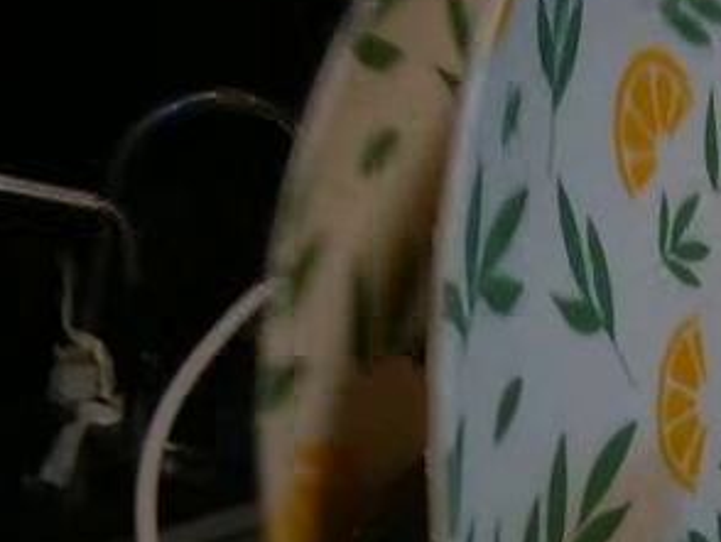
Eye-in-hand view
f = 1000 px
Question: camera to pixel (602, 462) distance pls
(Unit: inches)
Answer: 5 in, roughly.

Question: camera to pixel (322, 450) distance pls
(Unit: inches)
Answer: 4 in, roughly.

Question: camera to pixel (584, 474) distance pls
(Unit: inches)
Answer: 4 in, roughly.

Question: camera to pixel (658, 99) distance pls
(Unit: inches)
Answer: 5 in, roughly.

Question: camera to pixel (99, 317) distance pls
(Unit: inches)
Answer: 26 in, roughly.

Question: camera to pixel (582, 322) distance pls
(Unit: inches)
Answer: 4 in, roughly.

